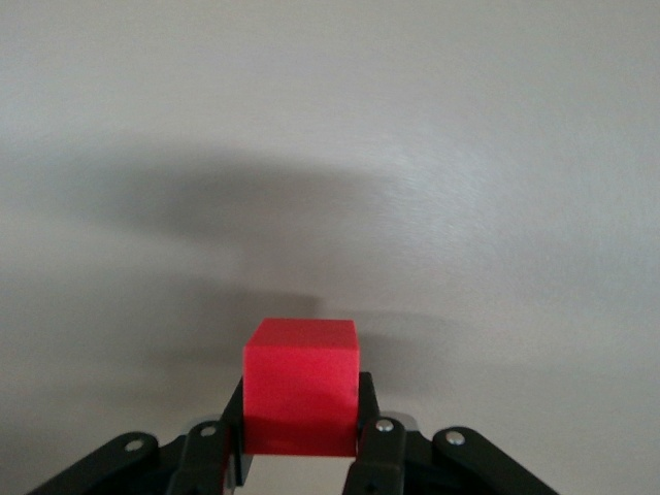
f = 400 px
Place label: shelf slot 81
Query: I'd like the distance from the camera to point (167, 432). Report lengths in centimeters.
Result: Approximately 19.3 cm.
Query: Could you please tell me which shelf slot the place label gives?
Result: Slot 81
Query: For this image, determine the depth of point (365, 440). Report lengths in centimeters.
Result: 10.9 cm or so.
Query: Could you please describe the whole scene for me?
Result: A black gripper at the bottom of the view is holding a red cube between its fingers. Behind it is a plain, pale grey surface with soft shadows and a faint bright patch. No other objects are visible on the surface.
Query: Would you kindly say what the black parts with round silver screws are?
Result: The gripper's fingers
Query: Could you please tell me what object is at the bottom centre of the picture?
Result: A red cube
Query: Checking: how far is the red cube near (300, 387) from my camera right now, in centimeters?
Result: Looks like 11.8 cm.
